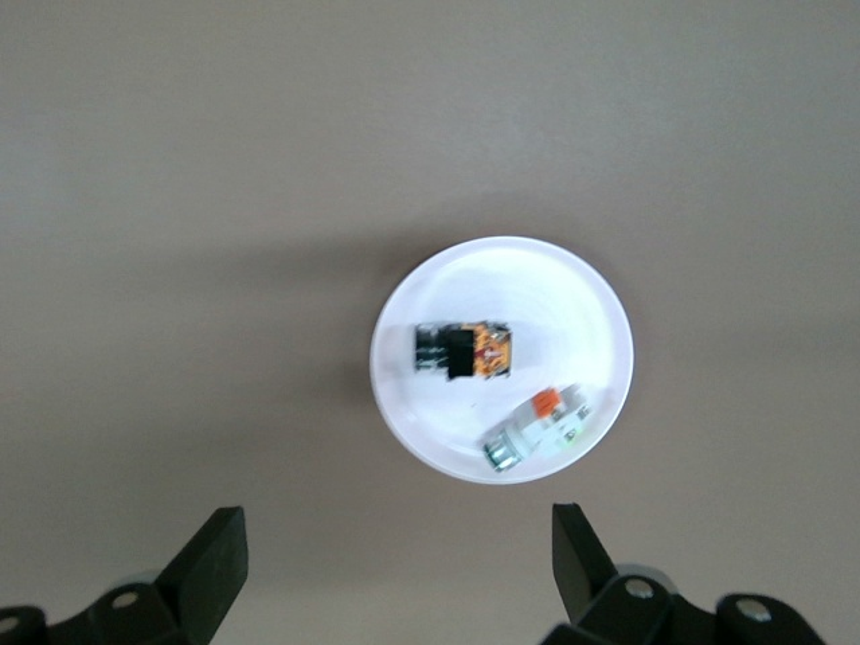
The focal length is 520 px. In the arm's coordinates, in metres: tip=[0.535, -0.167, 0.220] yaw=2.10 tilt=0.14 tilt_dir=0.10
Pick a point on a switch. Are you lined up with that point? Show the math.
Switch: pixel (461, 351)
Spot straight below the gripper: (431, 338)
Offset right in the image ≈ 0.022 m
Offset up in the image ≈ -0.007 m
Image right, in the arm's axes = (cos(yaw), sin(yaw)) = (cos(2.10), sin(2.10)) = (-0.505, 0.863)
Image up, in the arm's axes = (-sin(yaw), cos(yaw)) = (-0.863, -0.505)
Move = offset right · image right + offset up · image up = 0.022 · (-0.505, 0.863) + (-0.007) · (-0.863, -0.505) = (-0.005, 0.023) m
New position = tip + move = (0.535, -0.167) + (-0.005, 0.023) = (0.530, -0.144) m
Length of the move = √((-0.005)² + 0.023²) = 0.024 m
Lined up (within 0.02 m)? 0.024 ≥ 0.02, so no
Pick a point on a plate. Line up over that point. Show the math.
Plate: pixel (590, 303)
Spot straight below the gripper: (431, 338)
Offset right in the image ≈ 0.113 m
Offset up in the image ≈ 0.022 m
Image right, in the arm's axes = (cos(yaw), sin(yaw)) = (cos(2.10), sin(2.10)) = (-0.505, 0.863)
Image up, in the arm's axes = (-sin(yaw), cos(yaw)) = (-0.863, -0.505)
Move = offset right · image right + offset up · image up = 0.113 · (-0.505, 0.863) + 0.022 · (-0.863, -0.505) = (-0.076, 0.086) m
New position = tip + move = (0.535, -0.167) + (-0.076, 0.086) = (0.459, -0.081) m
Length of the move = √((-0.076)² + 0.086²) = 0.115 m
Already lined up (within 0.02 m)? 0.115 ≥ 0.02, so no
